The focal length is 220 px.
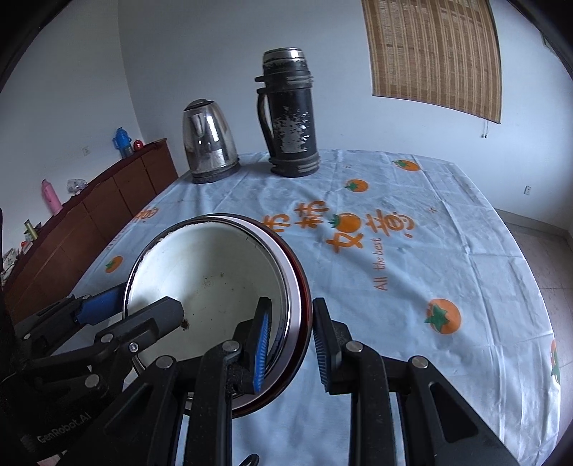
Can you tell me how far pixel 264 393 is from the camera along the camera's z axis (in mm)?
87

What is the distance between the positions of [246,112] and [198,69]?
68.6cm

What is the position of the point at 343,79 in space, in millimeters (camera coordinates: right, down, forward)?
(407, -1246, 1258)

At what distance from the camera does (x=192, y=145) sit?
0.548 metres

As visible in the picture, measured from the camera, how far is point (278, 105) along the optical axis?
42.7cm

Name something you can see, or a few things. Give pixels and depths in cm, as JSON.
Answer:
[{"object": "table", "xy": [412, 272], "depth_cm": 27.6}, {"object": "bowl", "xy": [215, 279], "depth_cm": 15.5}, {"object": "brown cabinet", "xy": [107, 211], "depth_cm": 148.5}]

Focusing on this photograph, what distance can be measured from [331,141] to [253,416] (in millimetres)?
1837

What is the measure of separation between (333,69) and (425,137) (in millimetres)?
885

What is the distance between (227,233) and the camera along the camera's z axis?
0.444 ft

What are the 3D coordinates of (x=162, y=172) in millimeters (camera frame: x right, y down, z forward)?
(-1412, -831, 2071)

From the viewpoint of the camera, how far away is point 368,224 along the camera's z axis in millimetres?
364

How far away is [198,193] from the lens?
1.810 feet

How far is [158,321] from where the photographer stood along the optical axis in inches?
3.83

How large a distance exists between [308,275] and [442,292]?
0.192 meters

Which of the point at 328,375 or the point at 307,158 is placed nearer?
the point at 328,375

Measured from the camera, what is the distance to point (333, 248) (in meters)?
0.332

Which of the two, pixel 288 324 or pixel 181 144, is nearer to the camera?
pixel 288 324

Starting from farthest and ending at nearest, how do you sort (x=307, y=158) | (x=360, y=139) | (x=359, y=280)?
(x=360, y=139), (x=307, y=158), (x=359, y=280)
